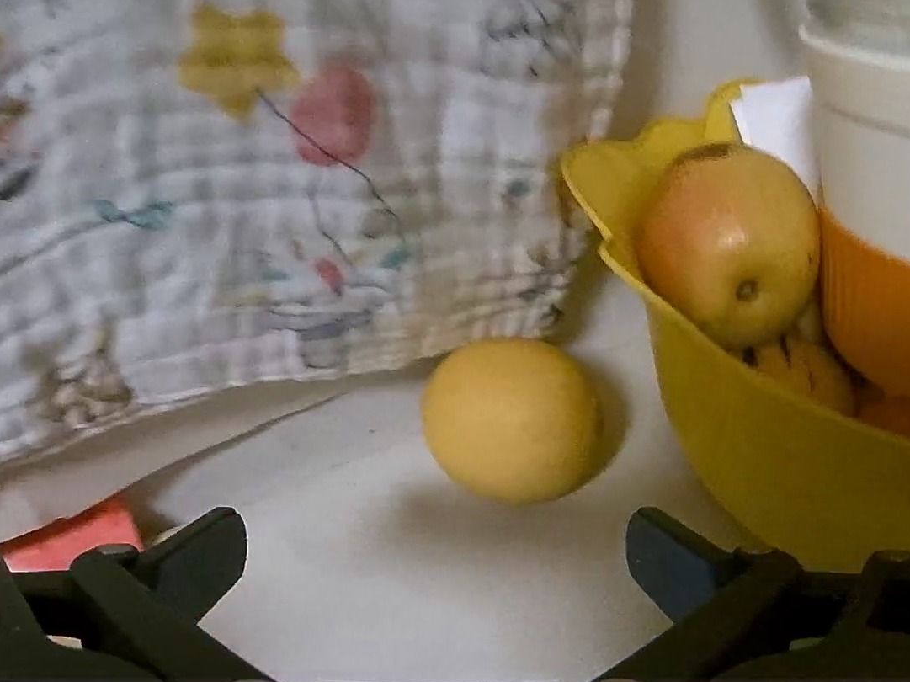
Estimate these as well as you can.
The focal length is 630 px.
Query: need width of the yellow round fruit at (513, 419)
Result: 5.8 centimeters.
Query: Find the real distance, not the image one, between the apple at (727, 242) and the yellow round fruit at (513, 419).
Result: 8.4 centimeters.
Query: Camera-to-yellow round fruit at (513, 419) range?
Result: 19.3 centimeters.
